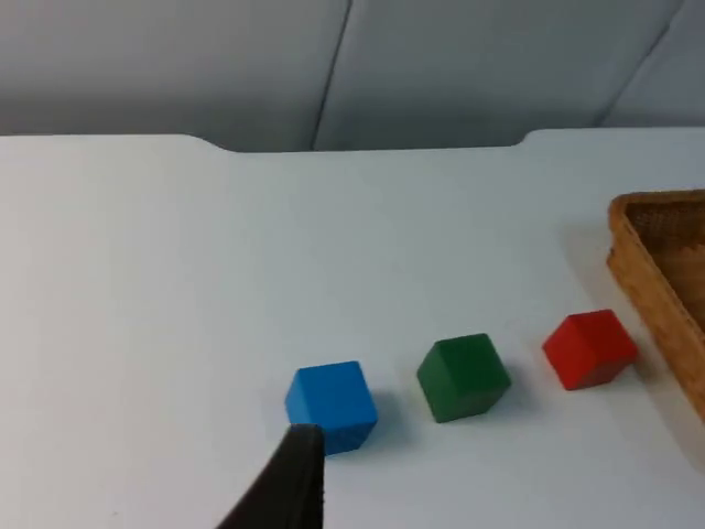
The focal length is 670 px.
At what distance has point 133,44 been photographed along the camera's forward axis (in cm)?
65.7

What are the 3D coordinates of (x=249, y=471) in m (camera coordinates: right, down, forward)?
(-0.077, 0.139, 0.487)

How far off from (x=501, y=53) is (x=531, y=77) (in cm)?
6.5

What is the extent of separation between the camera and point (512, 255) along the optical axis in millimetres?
697

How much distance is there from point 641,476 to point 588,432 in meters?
0.052

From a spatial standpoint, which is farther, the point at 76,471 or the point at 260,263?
the point at 260,263

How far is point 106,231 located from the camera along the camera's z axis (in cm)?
59.7

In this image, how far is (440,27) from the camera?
0.735 meters

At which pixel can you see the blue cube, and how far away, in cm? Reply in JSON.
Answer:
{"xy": [332, 407], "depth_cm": 47.6}

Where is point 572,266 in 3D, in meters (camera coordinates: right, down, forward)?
(0.224, -0.011, 0.706)

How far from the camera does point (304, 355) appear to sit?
56.0 cm

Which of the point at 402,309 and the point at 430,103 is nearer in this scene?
the point at 402,309

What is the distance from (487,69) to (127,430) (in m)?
0.573

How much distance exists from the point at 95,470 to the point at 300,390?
147mm

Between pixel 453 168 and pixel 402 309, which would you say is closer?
pixel 402 309

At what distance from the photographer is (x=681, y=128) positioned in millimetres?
934

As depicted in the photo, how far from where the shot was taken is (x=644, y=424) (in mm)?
596

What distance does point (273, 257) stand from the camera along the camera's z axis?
622 millimetres
